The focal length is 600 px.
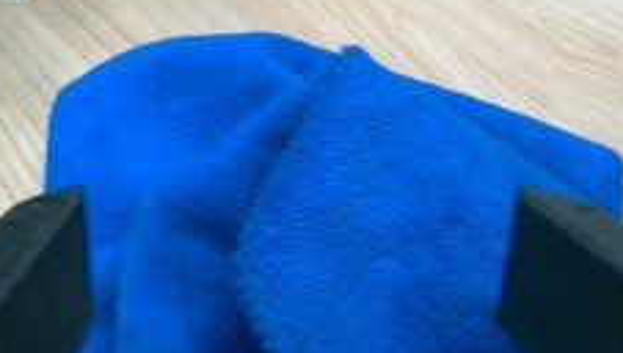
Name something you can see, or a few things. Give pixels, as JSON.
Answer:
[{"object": "folded cloth", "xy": [354, 255]}]

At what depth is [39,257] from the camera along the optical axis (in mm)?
73

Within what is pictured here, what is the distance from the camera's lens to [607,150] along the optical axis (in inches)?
7.72

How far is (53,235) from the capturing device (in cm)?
7.7

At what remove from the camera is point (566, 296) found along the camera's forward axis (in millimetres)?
86

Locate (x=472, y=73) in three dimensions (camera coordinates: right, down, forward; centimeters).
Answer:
(6.4, -4.2, 25.0)

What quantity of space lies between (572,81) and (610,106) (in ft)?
0.057

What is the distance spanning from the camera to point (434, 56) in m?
0.255

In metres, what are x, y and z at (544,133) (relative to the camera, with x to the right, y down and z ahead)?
(0.072, -0.013, 0.196)

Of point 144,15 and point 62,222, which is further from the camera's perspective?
point 144,15

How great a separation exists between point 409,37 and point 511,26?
46 millimetres

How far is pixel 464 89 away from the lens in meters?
0.244

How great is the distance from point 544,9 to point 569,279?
0.224 m

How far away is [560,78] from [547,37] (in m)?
0.026

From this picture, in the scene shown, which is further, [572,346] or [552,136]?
[552,136]

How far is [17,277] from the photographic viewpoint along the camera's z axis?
0.067 m

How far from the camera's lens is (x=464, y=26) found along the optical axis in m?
0.270
